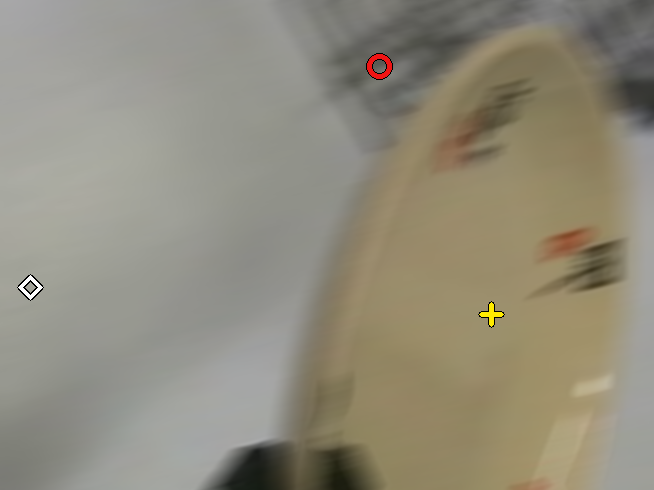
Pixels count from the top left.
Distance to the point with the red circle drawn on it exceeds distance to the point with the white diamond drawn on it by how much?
~0.12 meters
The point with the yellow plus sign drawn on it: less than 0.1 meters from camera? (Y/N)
N
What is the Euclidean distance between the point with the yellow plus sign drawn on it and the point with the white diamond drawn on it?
~0.22 meters
